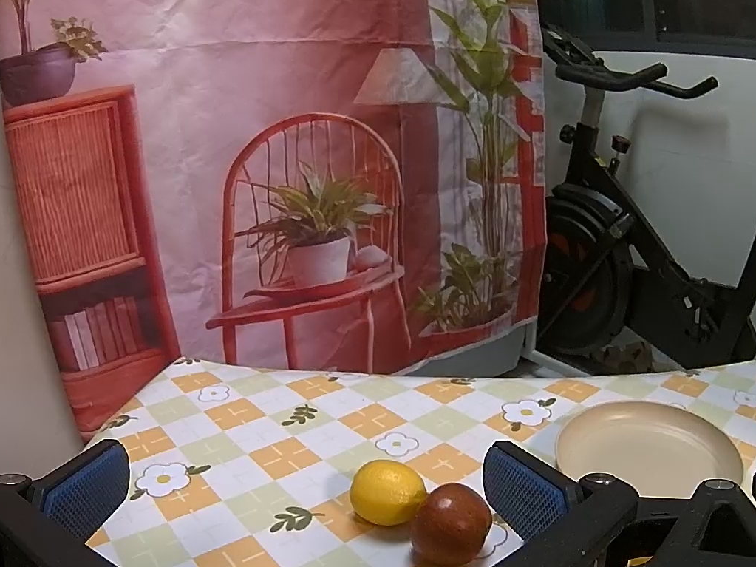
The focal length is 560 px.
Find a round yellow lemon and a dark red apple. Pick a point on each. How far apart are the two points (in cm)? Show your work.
Round yellow lemon: at (386, 494), depth ≈ 42.2 cm
Dark red apple: at (448, 531), depth ≈ 36.7 cm
Gap across the image ≈ 4.0 cm
Depth gap = 42.2 − 36.7 = 5.5 cm
Straight-line distance = √(gap across the image² + depth gap²) = √(4.0² + 5.5²) = 6.8 cm
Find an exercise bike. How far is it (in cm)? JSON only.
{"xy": [596, 291], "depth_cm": 141.7}
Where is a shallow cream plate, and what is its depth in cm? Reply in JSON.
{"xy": [657, 448], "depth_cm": 46.8}
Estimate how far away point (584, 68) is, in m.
1.122
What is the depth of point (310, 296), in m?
1.109
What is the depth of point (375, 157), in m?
1.097
